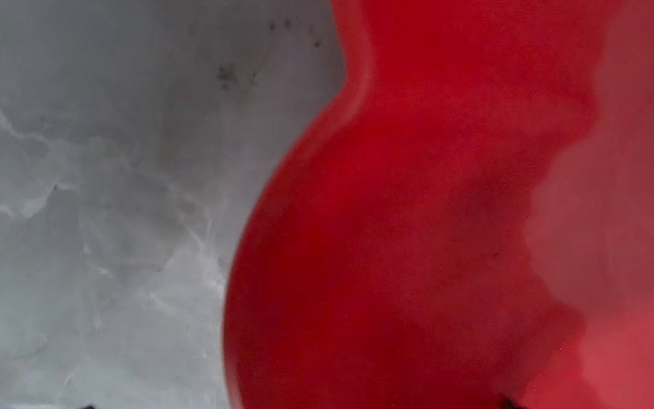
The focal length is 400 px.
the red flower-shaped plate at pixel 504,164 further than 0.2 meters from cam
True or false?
False.

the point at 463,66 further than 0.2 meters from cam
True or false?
False.

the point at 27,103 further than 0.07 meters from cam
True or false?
True.

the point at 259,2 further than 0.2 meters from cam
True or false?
False.

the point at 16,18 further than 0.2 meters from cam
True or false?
False.

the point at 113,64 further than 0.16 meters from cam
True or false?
False.

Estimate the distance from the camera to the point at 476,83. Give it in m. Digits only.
0.091

